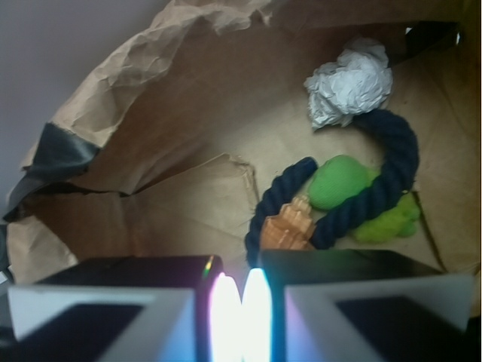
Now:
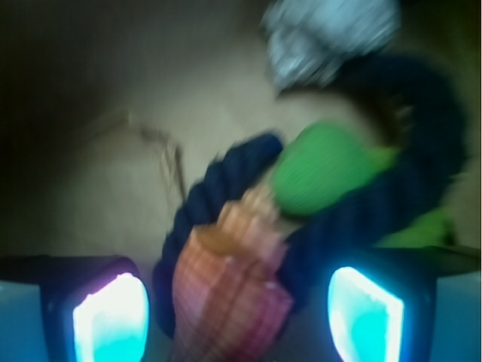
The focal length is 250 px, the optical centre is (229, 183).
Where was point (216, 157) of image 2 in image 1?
[277, 175]
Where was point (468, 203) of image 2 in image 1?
[449, 198]
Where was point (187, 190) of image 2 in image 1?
[260, 194]
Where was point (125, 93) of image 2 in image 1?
[219, 135]
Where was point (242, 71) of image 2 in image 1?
[292, 115]
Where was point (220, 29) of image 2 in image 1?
[276, 91]
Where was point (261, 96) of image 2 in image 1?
[304, 131]
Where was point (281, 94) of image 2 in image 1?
[317, 130]
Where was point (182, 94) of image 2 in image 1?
[254, 133]
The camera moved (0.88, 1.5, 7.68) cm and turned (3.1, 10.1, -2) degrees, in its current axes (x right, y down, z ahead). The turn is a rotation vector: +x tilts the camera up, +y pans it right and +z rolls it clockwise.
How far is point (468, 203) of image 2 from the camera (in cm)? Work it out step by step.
Match in image 1: (449, 198)
Lens distortion: too large to triangulate
Estimated depth ≈ 10.6 cm
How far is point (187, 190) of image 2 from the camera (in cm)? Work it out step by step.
Match in image 1: (260, 194)
Lens distortion: small
With the camera's turn undone = (260, 194) rotated by (-3.1, -10.1, 2) degrees = (215, 208)
Disparity in x = 215 - 187 = 28 px
Pixels from centre = 215 - 229 = -14 px
Depth = (focal length * move right - pixels from centre * move ahead) / disparity = (250 * 0.88 - (-14) * 7.68) / 28 = (220 - (-107.52)) / 28 = 327.52 / 28 = 11.7 cm
